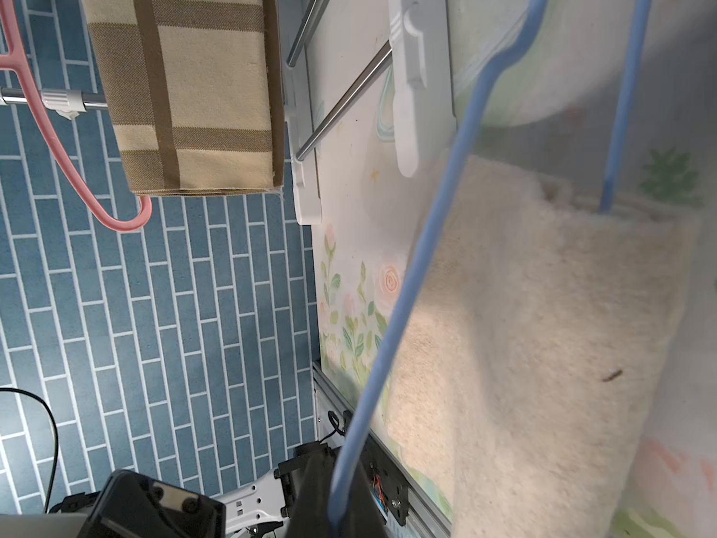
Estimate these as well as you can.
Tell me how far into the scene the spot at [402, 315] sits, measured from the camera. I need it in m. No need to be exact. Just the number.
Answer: 0.09
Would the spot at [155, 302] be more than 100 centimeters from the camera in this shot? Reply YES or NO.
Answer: NO.
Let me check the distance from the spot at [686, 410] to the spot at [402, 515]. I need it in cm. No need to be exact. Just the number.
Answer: 37
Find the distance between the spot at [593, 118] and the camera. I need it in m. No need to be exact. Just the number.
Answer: 0.20
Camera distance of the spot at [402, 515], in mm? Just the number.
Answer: 437
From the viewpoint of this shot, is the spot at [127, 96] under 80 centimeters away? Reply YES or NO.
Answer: YES.
